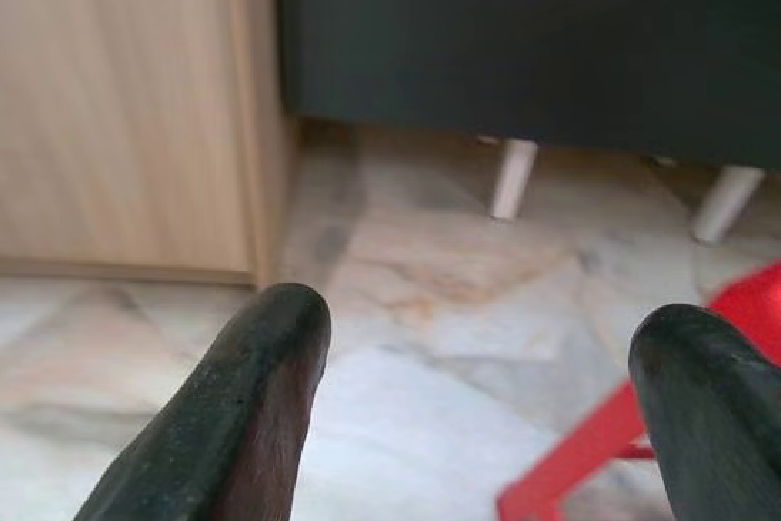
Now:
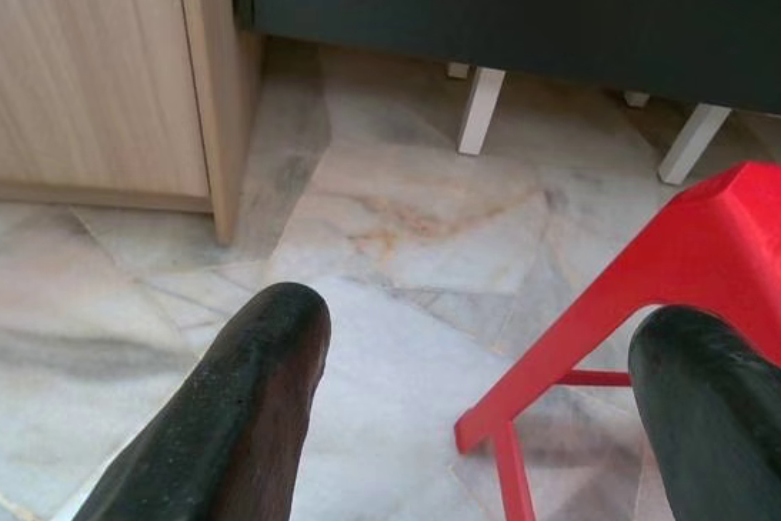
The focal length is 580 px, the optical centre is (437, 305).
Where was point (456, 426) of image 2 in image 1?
[498, 501]
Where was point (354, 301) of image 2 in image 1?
[392, 372]
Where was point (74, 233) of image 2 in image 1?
[124, 308]
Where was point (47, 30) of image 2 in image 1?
[110, 127]
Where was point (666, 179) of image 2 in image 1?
[699, 236]
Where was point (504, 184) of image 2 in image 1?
[538, 248]
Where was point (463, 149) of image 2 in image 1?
[496, 214]
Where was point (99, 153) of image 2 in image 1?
[150, 234]
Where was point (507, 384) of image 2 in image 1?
[552, 462]
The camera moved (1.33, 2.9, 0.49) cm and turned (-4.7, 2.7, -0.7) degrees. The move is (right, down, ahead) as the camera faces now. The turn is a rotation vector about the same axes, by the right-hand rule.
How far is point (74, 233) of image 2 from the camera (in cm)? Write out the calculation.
Match in image 1: (124, 308)
Lens distortion: small
With the camera's turn undone = (124, 308) rotated by (4.7, -2.7, 0.7) degrees = (87, 256)
Disparity in y = 256 - 233 = 23 px
Pixels from centre = 256 - 305 = -49 px
Depth = (focal length × move down - pixels from centre × move ahead) / disparity = (580 × 2.9 - (-49) × 0.49) / 23 = (1682 - (-24.01)) / 23 = 1706.01 / 23 = 74.2 cm
